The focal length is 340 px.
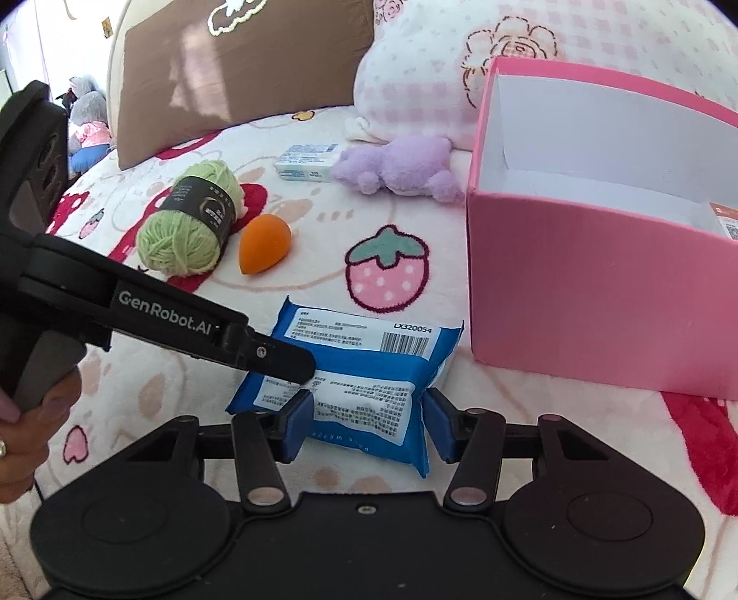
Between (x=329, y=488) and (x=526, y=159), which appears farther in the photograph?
(x=526, y=159)

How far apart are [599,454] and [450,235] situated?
0.201m

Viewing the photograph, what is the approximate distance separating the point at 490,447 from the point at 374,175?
0.246 meters

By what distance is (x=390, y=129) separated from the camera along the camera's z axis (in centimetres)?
32.6

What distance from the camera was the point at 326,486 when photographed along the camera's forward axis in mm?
157

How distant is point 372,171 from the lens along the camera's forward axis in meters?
0.269

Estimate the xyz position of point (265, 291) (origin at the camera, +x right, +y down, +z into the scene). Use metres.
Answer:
(-0.075, -0.023, 0.253)

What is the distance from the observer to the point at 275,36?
371mm

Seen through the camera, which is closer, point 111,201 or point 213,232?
point 213,232

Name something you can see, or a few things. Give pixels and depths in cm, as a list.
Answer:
- pink box (600, 296): 11.2 cm

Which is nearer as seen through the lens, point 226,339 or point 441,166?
point 226,339

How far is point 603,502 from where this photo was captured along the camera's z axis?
0.048 m

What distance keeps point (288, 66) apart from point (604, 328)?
52.5cm

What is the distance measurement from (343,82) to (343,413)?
1.497ft

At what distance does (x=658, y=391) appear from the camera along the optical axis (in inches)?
5.52

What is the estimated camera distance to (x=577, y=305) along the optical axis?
0.121 metres

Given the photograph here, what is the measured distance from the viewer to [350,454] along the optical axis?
0.539ft

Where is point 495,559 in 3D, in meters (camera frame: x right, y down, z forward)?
(0.020, 0.037, 0.042)
